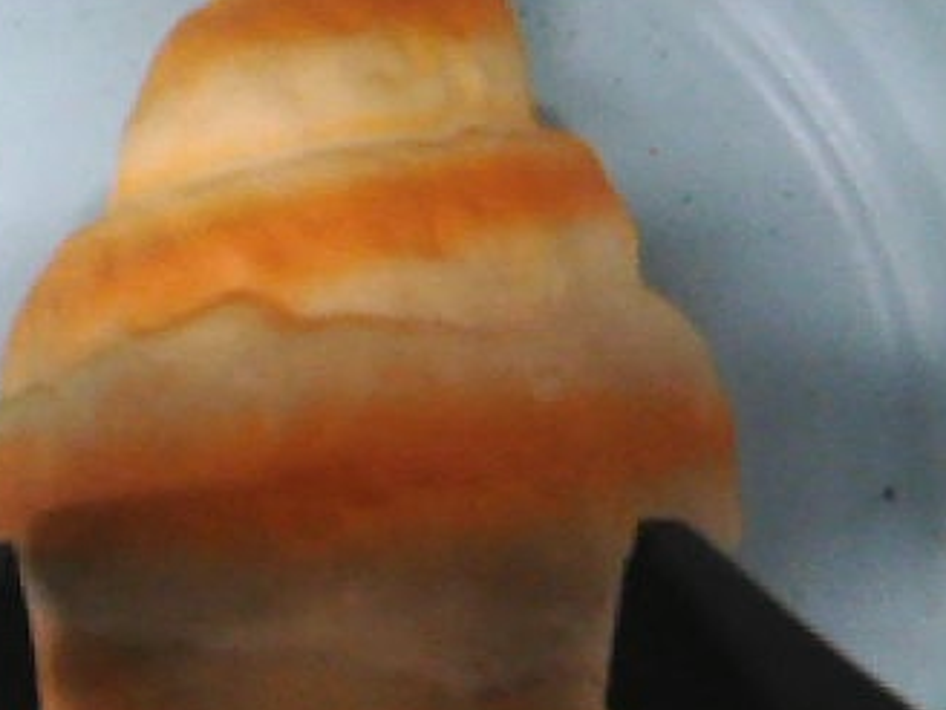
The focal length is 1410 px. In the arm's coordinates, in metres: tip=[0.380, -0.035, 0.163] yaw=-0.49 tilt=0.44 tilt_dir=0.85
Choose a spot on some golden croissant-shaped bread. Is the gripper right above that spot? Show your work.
Golden croissant-shaped bread: pixel (347, 408)
Spot straight below the gripper: (337, 625)
Gap right in the image ≈ 0.001 m
Gap up in the image ≈ 0.019 m
Image right, in the arm's axes = (cos(yaw), sin(yaw)) = (cos(-0.49), sin(-0.49)) = (0.882, -0.471)
Image up, in the arm's axes = (-sin(yaw), cos(yaw)) = (0.471, 0.882)
Move = gap right × image right + gap up × image up = 0.001 × (0.882, -0.471) + 0.019 × (0.471, 0.882) = (0.010, 0.016) m
Goal = tip + move = (0.380, -0.035) + (0.010, 0.016) = (0.390, -0.019) m
Distance to move = √(0.010² + 0.016²) = 0.019 m
Lined up (within 0.02 m)? 0.019 < 0.02, so yes
